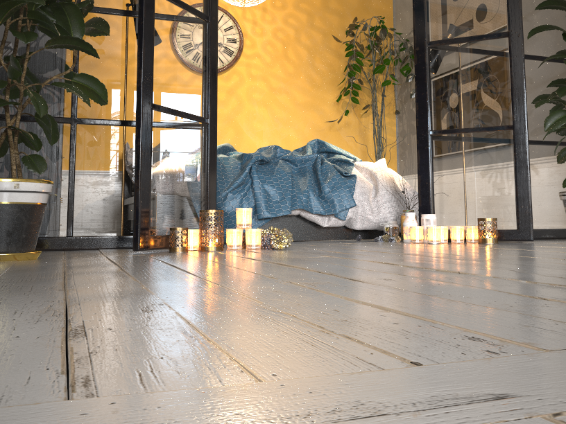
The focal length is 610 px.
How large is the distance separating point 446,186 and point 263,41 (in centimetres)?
321

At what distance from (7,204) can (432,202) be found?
2373mm

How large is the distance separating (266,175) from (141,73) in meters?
1.32

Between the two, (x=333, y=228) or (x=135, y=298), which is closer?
(x=135, y=298)

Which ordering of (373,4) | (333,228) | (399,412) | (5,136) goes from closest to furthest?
(399,412) < (5,136) < (333,228) < (373,4)

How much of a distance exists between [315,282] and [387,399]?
917 mm

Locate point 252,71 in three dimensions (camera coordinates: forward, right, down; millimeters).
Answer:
(6129, -307, -1430)

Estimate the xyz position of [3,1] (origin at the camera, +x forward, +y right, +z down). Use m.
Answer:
(2.26, -1.04, -0.79)

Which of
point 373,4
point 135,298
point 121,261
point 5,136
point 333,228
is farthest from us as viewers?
point 373,4

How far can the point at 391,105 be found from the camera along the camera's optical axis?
665cm

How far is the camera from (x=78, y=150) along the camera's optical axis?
3.05m

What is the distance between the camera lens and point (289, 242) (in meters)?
2.97

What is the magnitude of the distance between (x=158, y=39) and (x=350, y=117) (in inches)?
153

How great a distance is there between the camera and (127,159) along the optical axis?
10.3 feet

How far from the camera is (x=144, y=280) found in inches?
58.7

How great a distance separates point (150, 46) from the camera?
274cm

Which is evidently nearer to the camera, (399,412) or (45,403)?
(399,412)

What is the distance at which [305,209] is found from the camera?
380 centimetres

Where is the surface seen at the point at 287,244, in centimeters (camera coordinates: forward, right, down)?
(295, 2, 15)

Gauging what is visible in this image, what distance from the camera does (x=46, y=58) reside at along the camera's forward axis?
300 centimetres

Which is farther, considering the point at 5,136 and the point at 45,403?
the point at 5,136

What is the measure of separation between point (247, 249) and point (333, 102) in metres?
3.78

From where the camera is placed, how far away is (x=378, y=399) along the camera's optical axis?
49 centimetres
